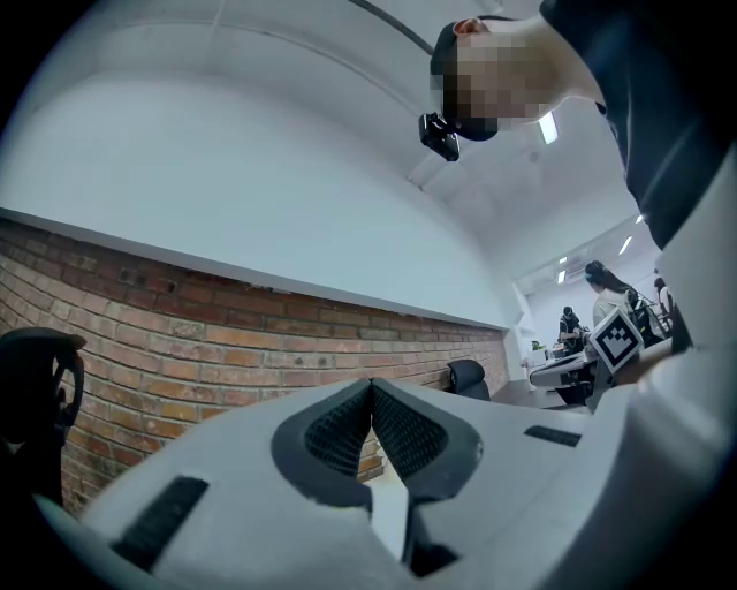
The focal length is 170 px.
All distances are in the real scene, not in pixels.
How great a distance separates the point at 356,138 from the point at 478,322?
1.905 meters

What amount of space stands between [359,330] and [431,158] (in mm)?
1656

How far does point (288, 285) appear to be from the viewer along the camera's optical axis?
0.525 meters

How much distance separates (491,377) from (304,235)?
6.494 ft

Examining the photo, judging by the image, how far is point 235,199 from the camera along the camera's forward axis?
0.445 metres

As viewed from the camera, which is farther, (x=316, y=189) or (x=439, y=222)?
(x=439, y=222)

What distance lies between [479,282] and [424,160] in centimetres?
135.1

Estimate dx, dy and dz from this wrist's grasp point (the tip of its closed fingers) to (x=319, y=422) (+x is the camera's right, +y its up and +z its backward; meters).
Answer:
(-0.029, -0.003, 0.045)

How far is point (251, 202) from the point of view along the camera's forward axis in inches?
18.92

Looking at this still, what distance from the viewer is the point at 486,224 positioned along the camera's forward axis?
2.489 m

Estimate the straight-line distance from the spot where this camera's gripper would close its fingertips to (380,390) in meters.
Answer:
0.015

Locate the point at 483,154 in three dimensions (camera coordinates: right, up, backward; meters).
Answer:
(1.323, 1.604, -1.450)

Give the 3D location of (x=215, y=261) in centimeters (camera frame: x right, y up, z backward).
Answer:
(-40.1, 8.9, -36.9)

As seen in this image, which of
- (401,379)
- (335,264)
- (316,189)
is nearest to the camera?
(335,264)

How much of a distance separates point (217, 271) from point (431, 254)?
1151 mm

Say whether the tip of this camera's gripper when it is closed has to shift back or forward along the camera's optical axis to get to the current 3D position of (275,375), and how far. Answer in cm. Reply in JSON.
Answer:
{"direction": "forward", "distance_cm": 37.3}

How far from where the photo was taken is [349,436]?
0.084 metres

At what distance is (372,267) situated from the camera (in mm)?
716

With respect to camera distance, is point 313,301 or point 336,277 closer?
point 336,277

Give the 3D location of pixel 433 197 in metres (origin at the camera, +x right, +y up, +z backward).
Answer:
(0.778, 1.147, -1.824)

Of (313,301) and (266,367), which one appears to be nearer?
(266,367)

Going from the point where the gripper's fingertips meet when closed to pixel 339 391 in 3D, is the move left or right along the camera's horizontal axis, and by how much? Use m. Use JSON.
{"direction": "left", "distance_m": 0.024}

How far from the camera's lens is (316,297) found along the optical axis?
0.668 m

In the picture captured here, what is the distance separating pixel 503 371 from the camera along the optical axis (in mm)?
1722

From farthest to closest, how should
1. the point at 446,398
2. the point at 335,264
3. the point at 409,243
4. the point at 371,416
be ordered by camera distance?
the point at 409,243 > the point at 335,264 > the point at 371,416 > the point at 446,398

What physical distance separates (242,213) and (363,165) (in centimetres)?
97.4

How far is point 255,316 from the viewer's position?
508 millimetres
